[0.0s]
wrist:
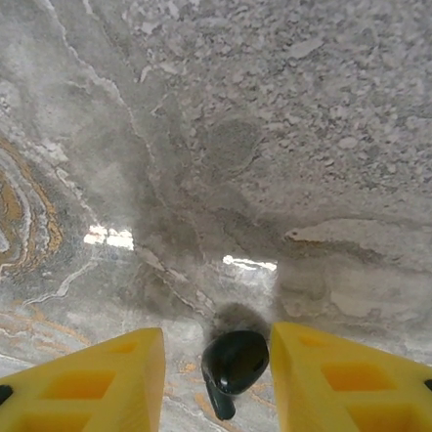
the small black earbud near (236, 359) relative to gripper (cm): 0.5 right / 0.5 down / 0.1 back
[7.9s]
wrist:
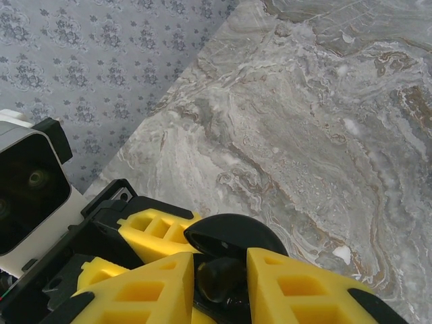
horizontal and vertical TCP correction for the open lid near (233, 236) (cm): 0.5 right / 0.3 up
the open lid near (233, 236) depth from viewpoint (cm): 10.1
